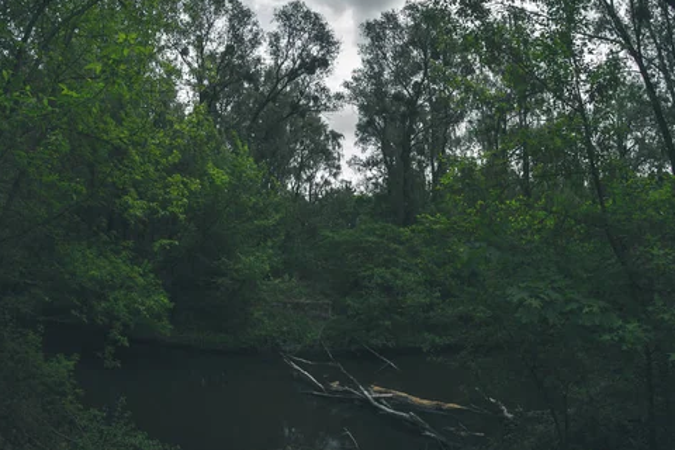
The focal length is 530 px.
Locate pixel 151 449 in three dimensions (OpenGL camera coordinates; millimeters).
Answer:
(-2731, -3285, -7759)

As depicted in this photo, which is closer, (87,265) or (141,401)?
(87,265)

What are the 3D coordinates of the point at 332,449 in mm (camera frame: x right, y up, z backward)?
(-103, -4469, -10654)

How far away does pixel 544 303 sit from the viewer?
4.68m

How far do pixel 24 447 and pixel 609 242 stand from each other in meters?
7.50

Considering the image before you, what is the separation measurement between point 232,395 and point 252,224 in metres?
8.74

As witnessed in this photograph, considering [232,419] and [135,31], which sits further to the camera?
[232,419]

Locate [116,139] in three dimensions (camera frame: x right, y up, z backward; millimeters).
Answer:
(-3115, 1196, -7420)

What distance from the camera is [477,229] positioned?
20.0 ft

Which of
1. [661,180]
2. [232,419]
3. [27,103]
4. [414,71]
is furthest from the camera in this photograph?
[414,71]

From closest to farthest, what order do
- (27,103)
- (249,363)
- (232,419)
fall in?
(27,103)
(232,419)
(249,363)

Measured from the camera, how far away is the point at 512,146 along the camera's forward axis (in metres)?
6.40

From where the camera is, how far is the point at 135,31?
8.32 meters

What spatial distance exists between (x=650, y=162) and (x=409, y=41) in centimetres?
1830

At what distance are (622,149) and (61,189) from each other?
7.62 meters

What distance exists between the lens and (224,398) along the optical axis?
49.1 ft

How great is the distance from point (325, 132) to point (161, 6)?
3105cm

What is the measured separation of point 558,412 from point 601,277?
255 centimetres

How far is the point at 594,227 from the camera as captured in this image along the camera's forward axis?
5.34 metres

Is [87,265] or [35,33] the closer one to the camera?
[35,33]

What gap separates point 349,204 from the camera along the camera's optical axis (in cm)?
3641

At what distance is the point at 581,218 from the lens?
17.3 ft

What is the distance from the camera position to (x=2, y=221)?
24.4ft
